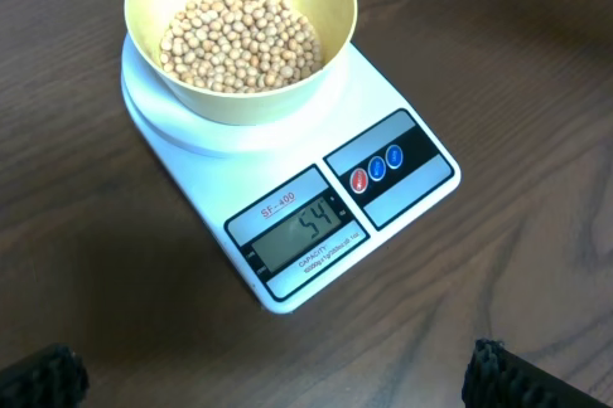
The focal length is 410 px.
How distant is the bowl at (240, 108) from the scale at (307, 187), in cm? About 6.1 cm.
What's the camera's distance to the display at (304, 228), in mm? It's roughly 238 mm from the lens.
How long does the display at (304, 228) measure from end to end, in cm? I'd put the display at (304, 228) at 5.1 cm.
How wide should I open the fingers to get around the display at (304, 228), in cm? Approximately 2.0 cm.
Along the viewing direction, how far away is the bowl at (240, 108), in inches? The camera is 8.4 in from the bowl at (240, 108).
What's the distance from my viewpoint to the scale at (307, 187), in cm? It's 24.4 cm away.
